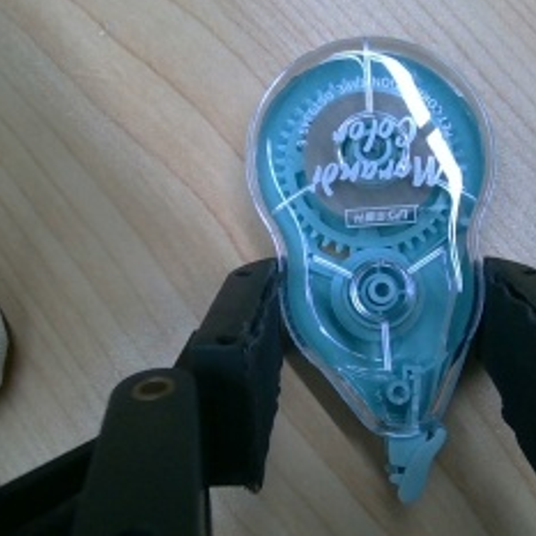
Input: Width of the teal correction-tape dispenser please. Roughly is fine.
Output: 3 centimeters
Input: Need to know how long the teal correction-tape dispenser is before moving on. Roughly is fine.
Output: 7 centimeters
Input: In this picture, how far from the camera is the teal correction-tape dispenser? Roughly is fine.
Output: 9 centimeters
